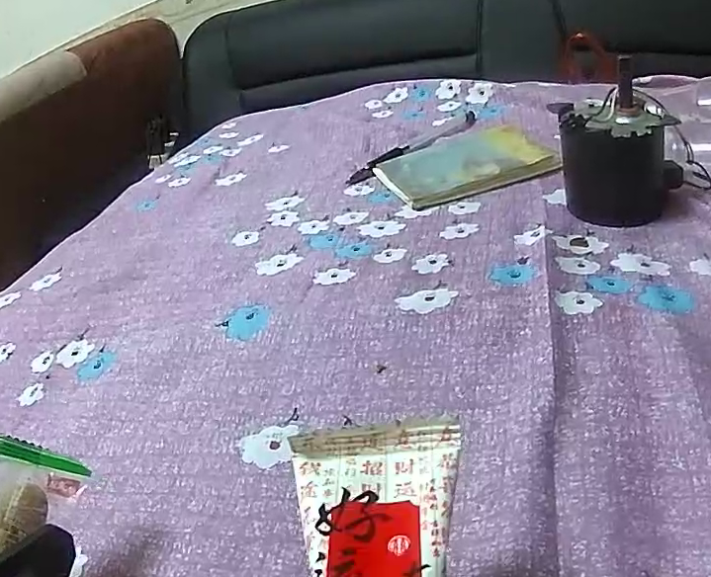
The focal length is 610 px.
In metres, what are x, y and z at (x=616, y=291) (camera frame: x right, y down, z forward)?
(0.113, -0.003, 0.250)

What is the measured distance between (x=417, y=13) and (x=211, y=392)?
1.299m

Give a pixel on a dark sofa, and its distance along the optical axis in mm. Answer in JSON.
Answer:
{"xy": [386, 32], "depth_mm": 1370}

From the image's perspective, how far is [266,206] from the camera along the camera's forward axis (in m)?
0.437

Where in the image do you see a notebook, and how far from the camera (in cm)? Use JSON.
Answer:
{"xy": [470, 162], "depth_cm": 40.4}

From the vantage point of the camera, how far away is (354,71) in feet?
4.695

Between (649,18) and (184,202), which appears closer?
(184,202)

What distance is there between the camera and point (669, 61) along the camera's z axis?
3.775ft

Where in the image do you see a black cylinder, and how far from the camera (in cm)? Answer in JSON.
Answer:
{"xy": [615, 170], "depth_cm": 29.4}

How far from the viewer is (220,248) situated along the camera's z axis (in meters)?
0.391

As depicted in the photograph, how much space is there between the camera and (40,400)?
292 mm

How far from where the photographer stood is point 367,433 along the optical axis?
133mm

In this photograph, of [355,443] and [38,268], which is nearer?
[355,443]

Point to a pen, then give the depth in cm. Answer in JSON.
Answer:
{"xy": [401, 151], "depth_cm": 45.2}

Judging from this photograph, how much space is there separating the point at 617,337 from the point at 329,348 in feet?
0.397

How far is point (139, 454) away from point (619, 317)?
20.8 cm

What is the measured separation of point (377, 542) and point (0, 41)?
2575mm

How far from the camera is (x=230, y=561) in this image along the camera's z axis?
7.11 inches

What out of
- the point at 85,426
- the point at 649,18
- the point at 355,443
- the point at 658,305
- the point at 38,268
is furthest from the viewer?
the point at 649,18

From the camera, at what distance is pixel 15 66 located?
2.030 m

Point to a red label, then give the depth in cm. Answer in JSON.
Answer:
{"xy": [376, 506], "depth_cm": 11.9}

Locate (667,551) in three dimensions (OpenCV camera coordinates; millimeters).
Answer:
(90, 71, 144)

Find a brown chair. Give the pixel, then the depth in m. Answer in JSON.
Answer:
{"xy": [10, 140], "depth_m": 1.241}
